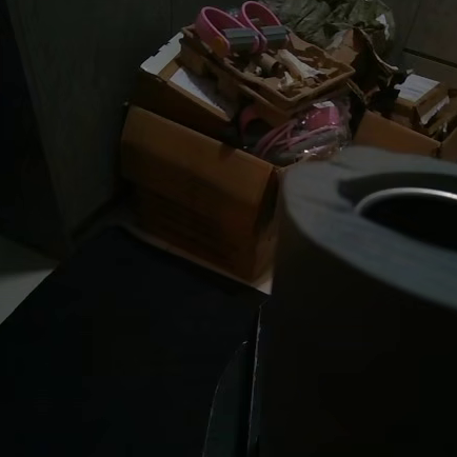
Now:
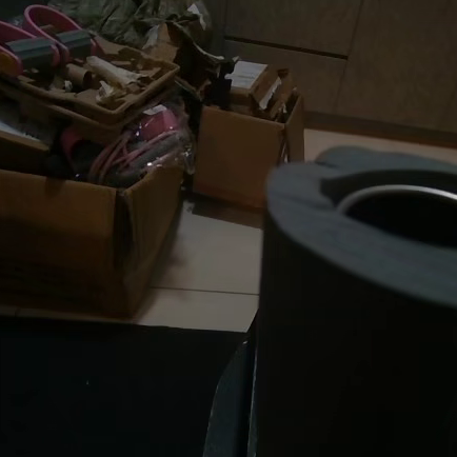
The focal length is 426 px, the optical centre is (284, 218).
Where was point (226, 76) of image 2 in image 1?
[396, 86]
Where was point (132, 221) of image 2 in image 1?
[278, 197]
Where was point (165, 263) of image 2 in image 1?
hidden
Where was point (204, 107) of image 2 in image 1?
[367, 112]
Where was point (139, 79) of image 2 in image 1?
[317, 75]
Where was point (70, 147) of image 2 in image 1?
[246, 123]
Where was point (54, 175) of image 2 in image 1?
[228, 142]
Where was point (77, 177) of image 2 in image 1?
[245, 148]
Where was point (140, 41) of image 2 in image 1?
[325, 42]
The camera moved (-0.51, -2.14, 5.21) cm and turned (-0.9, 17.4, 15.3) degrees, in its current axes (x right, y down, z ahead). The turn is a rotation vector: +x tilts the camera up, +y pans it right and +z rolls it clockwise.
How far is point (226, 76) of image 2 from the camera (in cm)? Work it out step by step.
Same point in image 1: (396, 86)
Lens distortion: small
Without the rotation = (396, 86) rotated by (0.9, -17.4, -15.3) degrees = (227, 74)
Shift in y = 74 - 76 = -2 px, too small to triangulate
Depth: about 102.6 cm
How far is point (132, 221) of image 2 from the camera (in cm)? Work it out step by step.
Same point in image 1: (278, 197)
Lens distortion: small
Without the rotation = (278, 197) rotated by (0.9, -17.4, -15.3) degrees = (139, 209)
Shift in y = 209 - 221 = -12 px
Pixels from centre = 209 - 218 = -9 px
Depth = (focal length * move down - pixels from centre * move ahead) / shift = (426 * (-2.14) - (-9) * 5.21) / (-12) = (-911.64 - (-46.89)) / (-12) = -864.75 / (-12) = 72.1 cm
